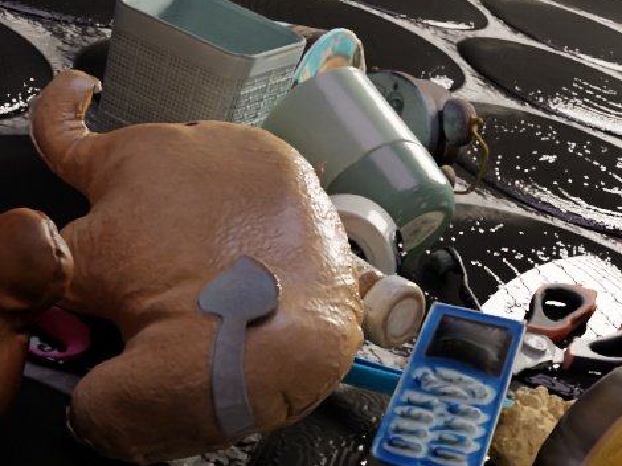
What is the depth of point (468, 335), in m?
0.707
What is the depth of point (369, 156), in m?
0.709
